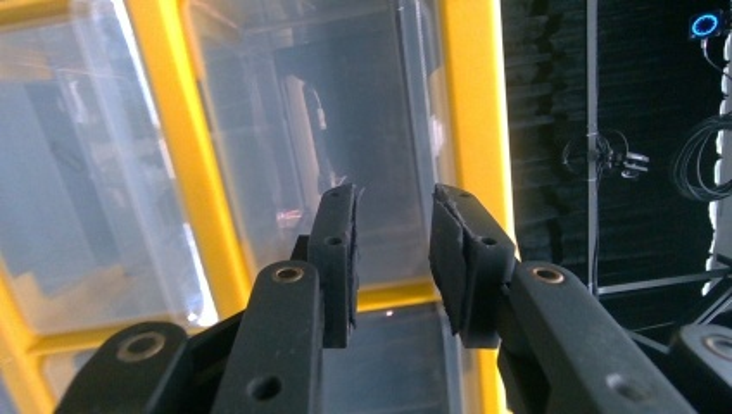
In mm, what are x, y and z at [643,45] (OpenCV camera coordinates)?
(1368, -799, 1823)

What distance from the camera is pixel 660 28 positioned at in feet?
5.939

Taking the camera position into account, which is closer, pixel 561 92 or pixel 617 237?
pixel 561 92

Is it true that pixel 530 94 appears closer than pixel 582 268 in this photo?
Yes

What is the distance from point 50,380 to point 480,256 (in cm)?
18.3

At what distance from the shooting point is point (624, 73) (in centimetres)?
184.5

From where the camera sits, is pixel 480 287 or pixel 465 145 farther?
pixel 465 145

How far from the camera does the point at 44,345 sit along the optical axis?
0.152 meters

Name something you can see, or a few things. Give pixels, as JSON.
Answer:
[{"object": "clear drawer", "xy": [346, 130]}]

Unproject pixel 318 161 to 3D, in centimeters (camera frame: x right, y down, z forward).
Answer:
(-1.7, -1.8, 14.2)

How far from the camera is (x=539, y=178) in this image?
1.961 meters

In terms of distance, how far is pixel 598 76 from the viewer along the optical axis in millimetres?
1854

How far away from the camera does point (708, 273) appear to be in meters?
1.992

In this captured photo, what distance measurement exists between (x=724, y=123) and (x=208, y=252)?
1495mm

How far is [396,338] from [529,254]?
2090 millimetres

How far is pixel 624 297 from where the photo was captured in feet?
6.653

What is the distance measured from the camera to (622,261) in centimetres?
204.6

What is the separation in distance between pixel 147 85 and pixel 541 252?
7.190 feet
